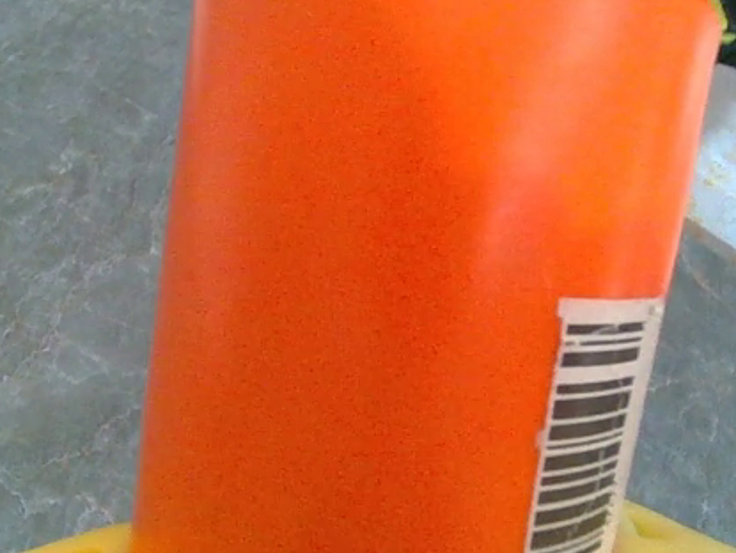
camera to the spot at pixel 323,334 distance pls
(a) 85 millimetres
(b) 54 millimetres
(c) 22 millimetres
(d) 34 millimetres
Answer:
(b)
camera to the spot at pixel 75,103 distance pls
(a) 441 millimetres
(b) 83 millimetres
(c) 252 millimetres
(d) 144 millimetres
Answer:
(a)
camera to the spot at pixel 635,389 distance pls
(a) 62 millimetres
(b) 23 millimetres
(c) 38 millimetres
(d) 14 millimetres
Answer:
(a)
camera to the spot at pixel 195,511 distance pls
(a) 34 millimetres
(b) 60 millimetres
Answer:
(b)
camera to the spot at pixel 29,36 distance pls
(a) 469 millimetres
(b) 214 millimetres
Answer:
(a)
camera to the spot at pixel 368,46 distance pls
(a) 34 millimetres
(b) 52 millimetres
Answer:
(b)
